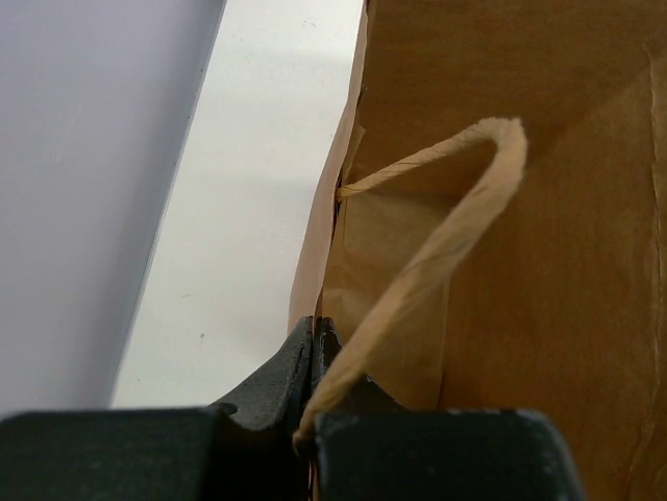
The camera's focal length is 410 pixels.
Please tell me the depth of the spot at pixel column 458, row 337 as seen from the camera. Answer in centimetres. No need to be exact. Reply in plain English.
I'd say 34 cm.
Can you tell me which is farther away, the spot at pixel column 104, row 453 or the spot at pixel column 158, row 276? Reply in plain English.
It's the spot at pixel column 158, row 276.
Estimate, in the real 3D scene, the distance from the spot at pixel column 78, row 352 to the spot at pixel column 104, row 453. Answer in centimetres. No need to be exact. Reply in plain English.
48 cm or so.
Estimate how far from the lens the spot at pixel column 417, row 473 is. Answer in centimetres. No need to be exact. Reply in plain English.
Around 3 cm.
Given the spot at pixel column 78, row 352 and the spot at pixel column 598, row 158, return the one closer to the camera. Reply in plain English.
The spot at pixel column 598, row 158, it seems.
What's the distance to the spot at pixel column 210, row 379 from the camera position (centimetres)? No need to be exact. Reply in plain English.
Maybe 44 cm.
